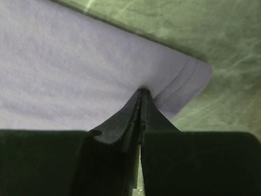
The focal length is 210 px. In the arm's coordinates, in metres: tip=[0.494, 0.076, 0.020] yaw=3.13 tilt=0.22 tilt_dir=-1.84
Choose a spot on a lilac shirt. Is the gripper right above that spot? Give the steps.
Lilac shirt: at (57, 49)
Going straight down, the gripper lands at: (142, 92)
Gap right in the image ≈ -0.050 m
Gap up in the image ≈ 0.039 m
Image right, in the arm's axes = (cos(yaw), sin(yaw)) = (cos(3.13), sin(3.13)) = (-1.000, 0.012)
Image up, in the arm's axes = (-sin(yaw), cos(yaw)) = (-0.012, -1.000)
Move = gap right × image right + gap up × image up = -0.050 × (-1.000, 0.012) + 0.039 × (-0.012, -1.000) = (0.050, -0.040) m
Target = tip + move = (0.494, 0.076) + (0.050, -0.040) = (0.544, 0.036) m
Length of the move = √(0.050² + (-0.040)²) = 0.064 m
Lined up (within 0.02 m)? 0.064 ≥ 0.02, so no
